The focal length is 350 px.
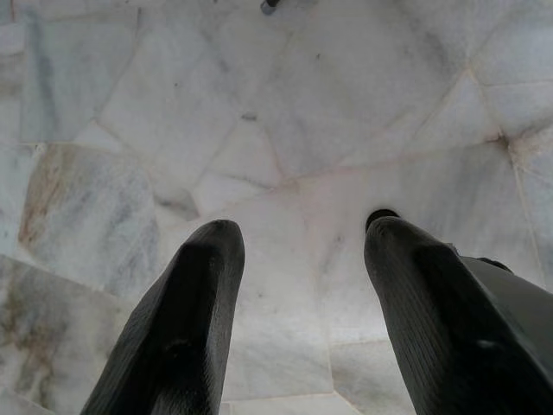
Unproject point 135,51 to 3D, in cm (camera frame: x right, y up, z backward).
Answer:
(-34.6, 38.1, -84.5)

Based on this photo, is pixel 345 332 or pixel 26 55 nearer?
pixel 345 332

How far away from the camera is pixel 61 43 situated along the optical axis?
904mm

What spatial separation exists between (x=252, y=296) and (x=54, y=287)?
542 mm

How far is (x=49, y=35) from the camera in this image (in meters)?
0.92

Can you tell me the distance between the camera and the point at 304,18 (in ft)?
2.34

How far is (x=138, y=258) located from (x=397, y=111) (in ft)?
2.10

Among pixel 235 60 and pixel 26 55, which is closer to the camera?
pixel 235 60

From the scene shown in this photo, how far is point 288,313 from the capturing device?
707 mm

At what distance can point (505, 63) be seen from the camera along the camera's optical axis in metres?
0.61

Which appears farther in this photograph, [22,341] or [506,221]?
[22,341]

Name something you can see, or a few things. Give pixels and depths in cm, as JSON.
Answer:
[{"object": "pale tiled floor", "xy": [284, 111], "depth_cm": 71.8}]

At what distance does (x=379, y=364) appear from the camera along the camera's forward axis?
658 mm

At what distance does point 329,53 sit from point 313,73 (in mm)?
50

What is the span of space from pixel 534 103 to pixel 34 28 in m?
1.18

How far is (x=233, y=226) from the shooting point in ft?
0.34

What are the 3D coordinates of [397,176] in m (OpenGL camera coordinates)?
(0.222, 0.059, -0.652)

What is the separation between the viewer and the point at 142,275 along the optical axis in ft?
2.65
